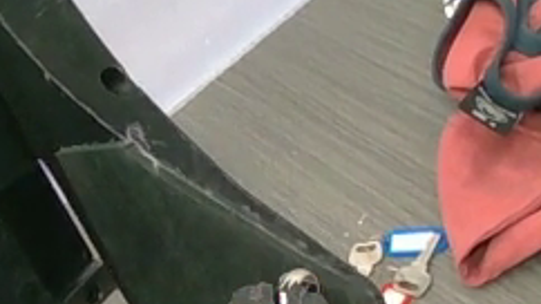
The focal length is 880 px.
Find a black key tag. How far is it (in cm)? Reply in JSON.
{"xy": [479, 106], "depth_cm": 59.8}
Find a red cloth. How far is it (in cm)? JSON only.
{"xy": [519, 188], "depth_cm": 59.6}
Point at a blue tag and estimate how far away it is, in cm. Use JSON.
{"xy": [405, 240], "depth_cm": 63.3}
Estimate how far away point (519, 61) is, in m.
0.610
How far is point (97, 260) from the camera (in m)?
0.233
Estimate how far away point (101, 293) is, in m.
0.232
